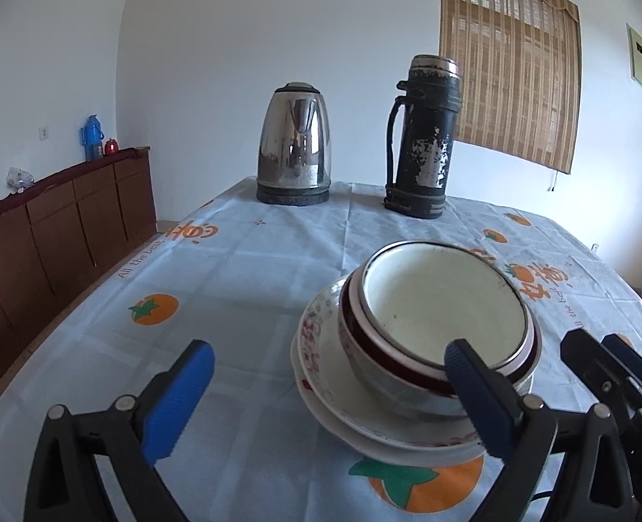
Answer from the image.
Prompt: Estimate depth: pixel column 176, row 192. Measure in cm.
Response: Looks like 209.9 cm.

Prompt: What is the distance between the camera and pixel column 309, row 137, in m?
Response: 0.521 m from the camera.

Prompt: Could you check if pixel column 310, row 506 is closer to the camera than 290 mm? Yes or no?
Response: yes

